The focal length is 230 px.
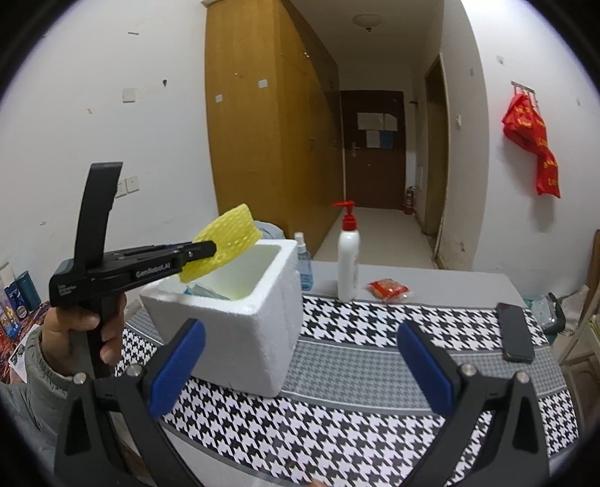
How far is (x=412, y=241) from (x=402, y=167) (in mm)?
1575

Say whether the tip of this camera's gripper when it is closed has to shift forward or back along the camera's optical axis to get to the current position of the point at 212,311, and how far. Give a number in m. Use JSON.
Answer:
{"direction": "forward", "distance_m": 0.082}

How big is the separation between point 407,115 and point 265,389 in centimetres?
398.3

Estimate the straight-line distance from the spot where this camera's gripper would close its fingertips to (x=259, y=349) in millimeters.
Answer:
121

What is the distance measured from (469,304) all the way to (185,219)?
5.127 feet

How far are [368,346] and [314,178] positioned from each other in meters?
1.974

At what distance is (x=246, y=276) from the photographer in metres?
0.383

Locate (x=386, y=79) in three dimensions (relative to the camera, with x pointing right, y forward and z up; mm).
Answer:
(1391, 2729, 2840)

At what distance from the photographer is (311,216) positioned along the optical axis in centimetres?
210.8

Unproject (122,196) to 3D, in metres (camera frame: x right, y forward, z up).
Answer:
(-0.938, 0.909, 0.307)

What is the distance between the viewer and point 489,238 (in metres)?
1.040

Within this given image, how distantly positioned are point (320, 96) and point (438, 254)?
2.084 metres

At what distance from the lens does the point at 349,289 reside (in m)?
0.446

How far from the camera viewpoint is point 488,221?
1009 mm

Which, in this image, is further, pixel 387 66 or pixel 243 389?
pixel 387 66

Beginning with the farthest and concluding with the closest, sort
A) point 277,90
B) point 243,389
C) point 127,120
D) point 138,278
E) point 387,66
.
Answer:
point 387,66 → point 277,90 → point 127,120 → point 243,389 → point 138,278

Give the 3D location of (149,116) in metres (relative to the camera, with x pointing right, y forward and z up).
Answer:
(-0.882, 0.940, 0.807)

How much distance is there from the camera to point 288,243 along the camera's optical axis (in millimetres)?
346

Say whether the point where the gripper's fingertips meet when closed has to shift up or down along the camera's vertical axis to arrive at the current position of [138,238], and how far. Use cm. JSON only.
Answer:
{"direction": "up", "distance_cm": 13.1}

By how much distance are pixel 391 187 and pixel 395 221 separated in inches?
30.22

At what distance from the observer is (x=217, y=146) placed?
1.483 m

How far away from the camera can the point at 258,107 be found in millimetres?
1267

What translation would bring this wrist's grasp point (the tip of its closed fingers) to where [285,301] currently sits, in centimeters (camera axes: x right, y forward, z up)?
(-2.1, 15.9, -2.3)

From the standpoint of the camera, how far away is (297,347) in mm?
362

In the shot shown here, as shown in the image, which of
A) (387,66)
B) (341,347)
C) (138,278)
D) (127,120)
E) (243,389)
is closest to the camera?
(138,278)

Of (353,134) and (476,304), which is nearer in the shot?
(476,304)

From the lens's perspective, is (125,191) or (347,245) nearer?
(347,245)
